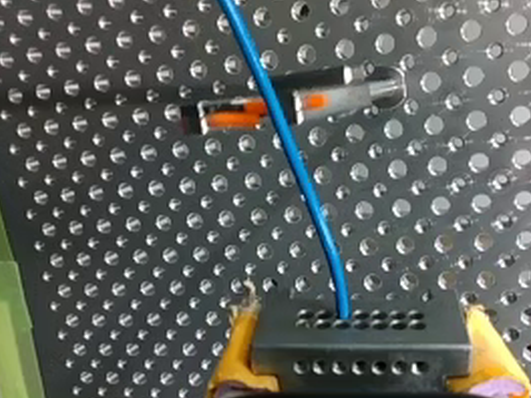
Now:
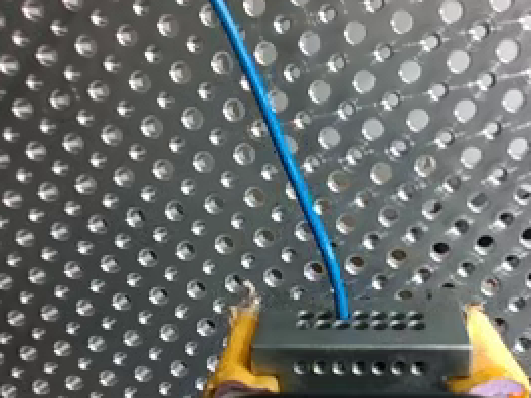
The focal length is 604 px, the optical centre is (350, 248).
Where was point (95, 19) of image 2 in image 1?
[276, 234]
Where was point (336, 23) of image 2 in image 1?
[472, 270]
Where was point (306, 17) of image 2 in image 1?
[448, 261]
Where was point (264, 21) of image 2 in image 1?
[412, 258]
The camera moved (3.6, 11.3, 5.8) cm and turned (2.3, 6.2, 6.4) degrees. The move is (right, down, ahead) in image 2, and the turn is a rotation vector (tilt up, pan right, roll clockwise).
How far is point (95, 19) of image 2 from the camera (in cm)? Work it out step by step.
Same point in image 1: (276, 234)
Lens distortion: small
With the camera's turn undone = (276, 234) rotated by (-2.3, -6.2, -6.4) degrees = (209, 270)
Parallax in y = 270 - 19 = 251 px
Pixels from centre = 270 - 248 = 22 px
Depth = (focal length × move down - pixels from centre × move ahead) / parallax = (604 × 11.3 - 22 × 5.8) / 251 = (6825.2 - 127.6) / 251 = 6697.6 / 251 = 26.7 cm
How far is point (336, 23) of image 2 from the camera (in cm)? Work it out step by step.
Same point in image 1: (472, 270)
Lens distortion: small
With the camera's turn undone = (472, 270) rotated by (-2.3, -6.2, -6.4) degrees = (408, 284)
Parallax in y = 284 - 23 = 261 px
Pixels from centre = 284 - 248 = 36 px
Depth = (focal length × move down - pixels from centre × move ahead) / parallax = (604 × 11.3 - 36 × 5.8) / 261 = (6825.2 - 208.8) / 261 = 6616.4 / 261 = 25.4 cm
